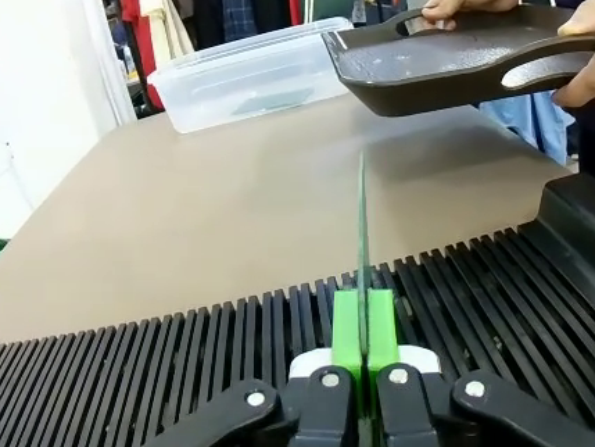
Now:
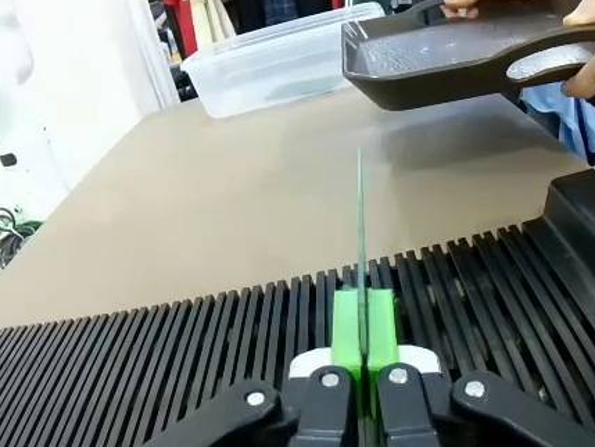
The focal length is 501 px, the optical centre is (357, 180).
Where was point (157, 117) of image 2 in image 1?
[121, 133]
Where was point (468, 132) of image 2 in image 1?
[446, 142]
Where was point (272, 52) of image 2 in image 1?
[242, 65]
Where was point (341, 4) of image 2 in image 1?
[301, 21]
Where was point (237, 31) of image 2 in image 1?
[196, 47]
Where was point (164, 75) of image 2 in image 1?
[121, 93]
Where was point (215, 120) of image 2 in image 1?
[182, 135]
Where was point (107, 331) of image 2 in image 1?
[96, 346]
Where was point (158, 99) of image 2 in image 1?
[115, 116]
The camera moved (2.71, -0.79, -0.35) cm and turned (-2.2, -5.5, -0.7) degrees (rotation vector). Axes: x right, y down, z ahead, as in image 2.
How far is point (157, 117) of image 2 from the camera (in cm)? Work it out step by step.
Match in image 1: (121, 133)
Lens distortion: too large to triangulate
Depth: about 92.6 cm
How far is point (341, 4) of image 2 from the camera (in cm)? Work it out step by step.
Match in image 1: (301, 21)
Lens distortion: too large to triangulate
Depth: about 181.6 cm
